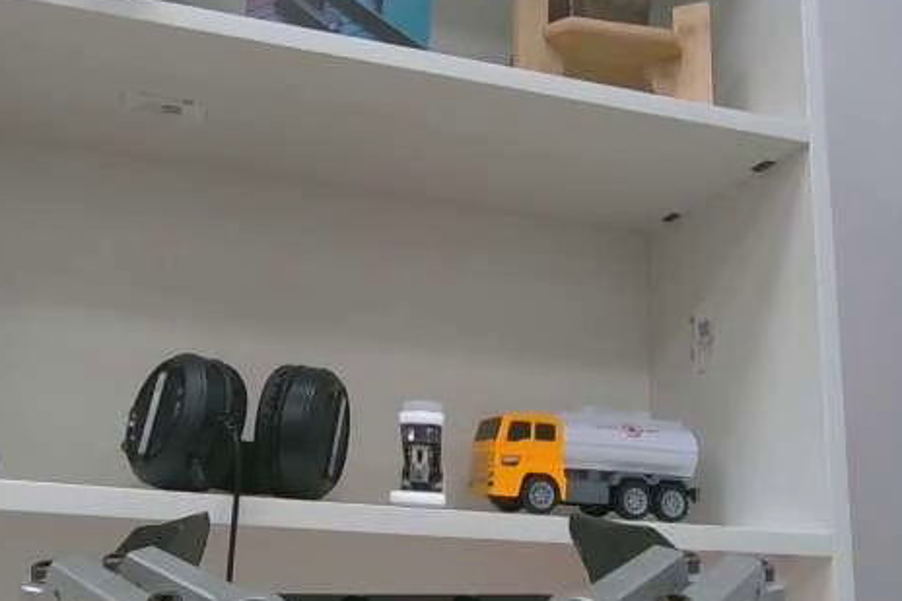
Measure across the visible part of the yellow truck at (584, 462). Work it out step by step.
True span ≈ 20.1 cm
Edges: (472, 455), (695, 469)
Apparent span = √((695 - 472)² + (469 - 455)²) = 223 px
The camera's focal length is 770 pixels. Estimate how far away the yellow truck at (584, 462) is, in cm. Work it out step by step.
Depth = focal length · true span / apparent span = 770 · 20.1 / 223 = 69.4 cm
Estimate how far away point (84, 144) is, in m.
0.74
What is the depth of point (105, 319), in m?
0.73
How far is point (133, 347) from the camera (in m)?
0.73
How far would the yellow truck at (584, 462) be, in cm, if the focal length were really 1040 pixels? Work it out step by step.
Depth = focal length · true span / apparent span = 1040 · 20.1 / 223 = 93.7 cm
